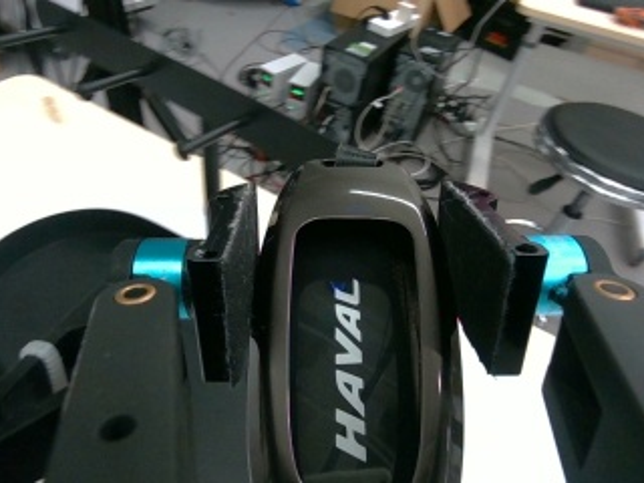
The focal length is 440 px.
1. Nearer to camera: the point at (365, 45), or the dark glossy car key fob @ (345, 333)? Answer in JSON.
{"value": "dark glossy car key fob @ (345, 333)"}
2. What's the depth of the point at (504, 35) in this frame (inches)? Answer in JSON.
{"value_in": 92.7}
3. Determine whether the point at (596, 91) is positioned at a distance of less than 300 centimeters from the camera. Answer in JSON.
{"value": true}
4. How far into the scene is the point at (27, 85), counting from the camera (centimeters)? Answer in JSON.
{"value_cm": 51.6}
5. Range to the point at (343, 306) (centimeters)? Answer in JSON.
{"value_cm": 8.5}
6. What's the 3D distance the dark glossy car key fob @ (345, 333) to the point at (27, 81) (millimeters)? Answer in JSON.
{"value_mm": 609}
